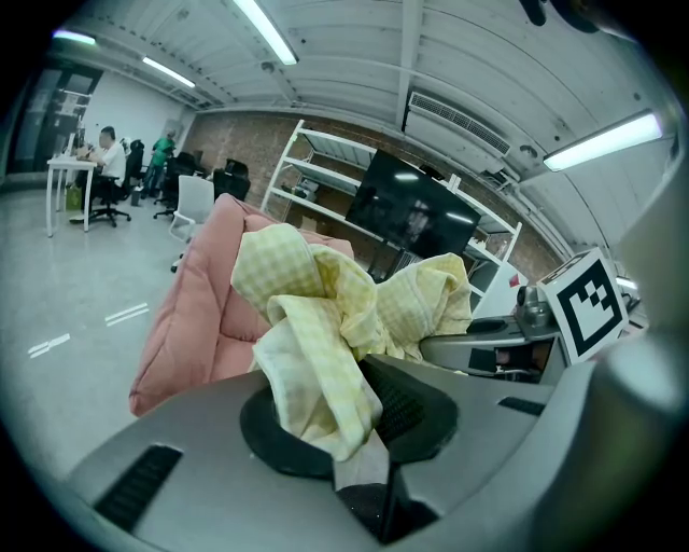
**Could you estimate how far pixel [427, 181] is from the camera? Tell me briefly.**
Roughly 1.26 m.

**I want to know how far pixel [370, 166] is from the camera. Answer in a sentence.**
It's 1.24 m away.

**At what distance from the camera does pixel [417, 187] appear? Answer in a sentence.**
I'd estimate 1.28 m.

**Can you estimate how far pixel [317, 182] is from pixel [417, 187]? Tell me briefly.**
~1.60 m

